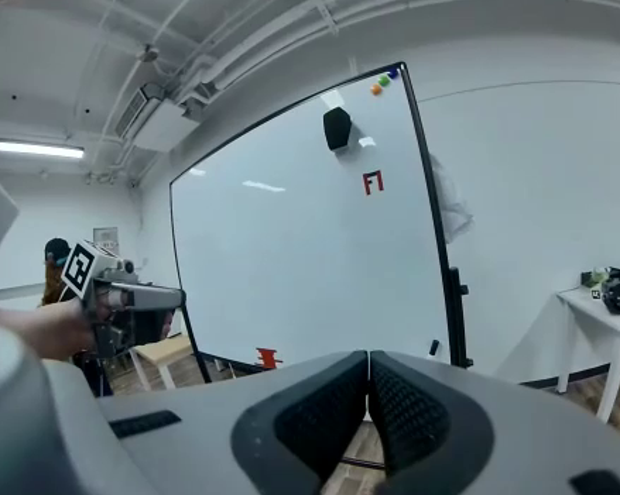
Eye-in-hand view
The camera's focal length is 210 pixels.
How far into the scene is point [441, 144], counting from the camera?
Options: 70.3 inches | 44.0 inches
44.0 inches
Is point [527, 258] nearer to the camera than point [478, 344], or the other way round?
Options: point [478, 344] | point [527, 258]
point [527, 258]
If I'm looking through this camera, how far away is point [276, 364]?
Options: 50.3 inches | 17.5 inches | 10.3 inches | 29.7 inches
29.7 inches
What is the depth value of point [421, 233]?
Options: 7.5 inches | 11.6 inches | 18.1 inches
18.1 inches
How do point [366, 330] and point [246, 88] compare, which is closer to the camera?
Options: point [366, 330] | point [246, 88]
point [366, 330]
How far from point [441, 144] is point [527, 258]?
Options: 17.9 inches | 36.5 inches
36.5 inches
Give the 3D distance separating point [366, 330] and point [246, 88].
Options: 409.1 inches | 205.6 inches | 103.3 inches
103.3 inches
